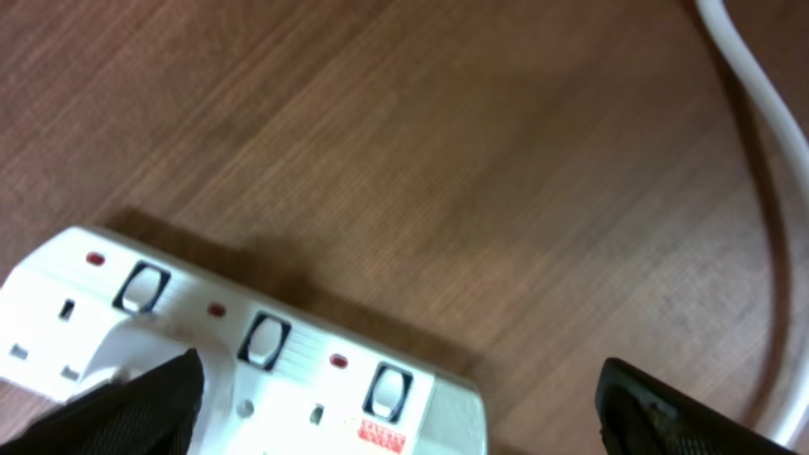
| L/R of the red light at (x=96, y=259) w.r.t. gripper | Left |
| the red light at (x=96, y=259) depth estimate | 17 cm |
